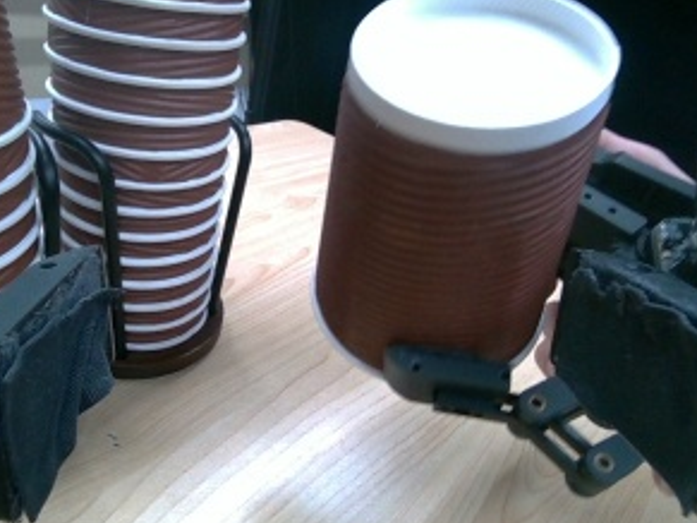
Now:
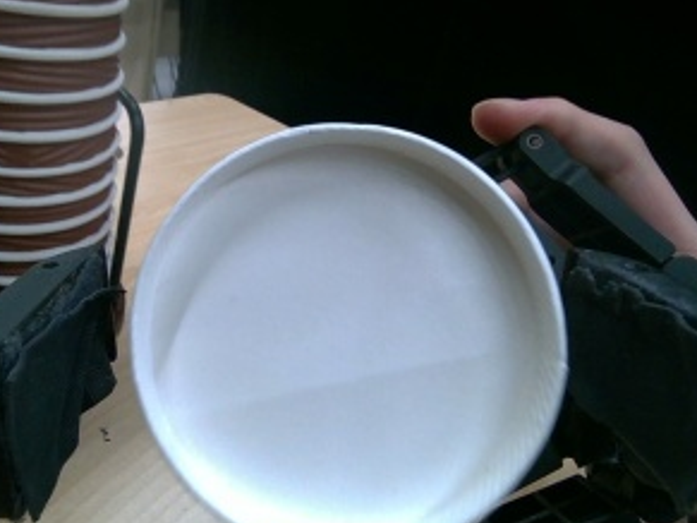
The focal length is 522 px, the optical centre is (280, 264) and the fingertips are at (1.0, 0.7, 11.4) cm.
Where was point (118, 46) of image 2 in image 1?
[236, 76]
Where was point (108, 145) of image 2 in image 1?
[221, 164]
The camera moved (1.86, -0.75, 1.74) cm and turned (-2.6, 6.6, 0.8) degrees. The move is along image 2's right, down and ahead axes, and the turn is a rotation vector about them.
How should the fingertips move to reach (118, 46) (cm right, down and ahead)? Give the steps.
In image 1: (236, 76)
Lens distortion: small
Corrected for the turn = (236, 76) rotated by (2.6, -6.6, -0.8) degrees = (170, 46)
Parallax in x = 170 - 118 = 52 px
Pixels from centre = 170 - 280 = -110 px
Depth = (focal length * move right - pixels from centre * move ahead) / parallax = (522 * 1.86 - (-110) * 1.74) / 52 = (970.92 - (-191.4)) / 52 = 1162.32 / 52 = 22.4 cm
Right of the camera = (x - centre x) * depth / focal length = (118 - 280) * 22.4 / 522 = -7.0 cm
Down from the camera = (y - centre y) * depth / focal length = (46 - 264) * 22.4 / 522 = -9.4 cm
From the fingertips = (right, down, depth) - fingertips = (-7.0, -9.4, 22.4) - (1.0, 0.7, 11.4) = (-8.0, -10.1, 11.0) cm
Between the fingers? no
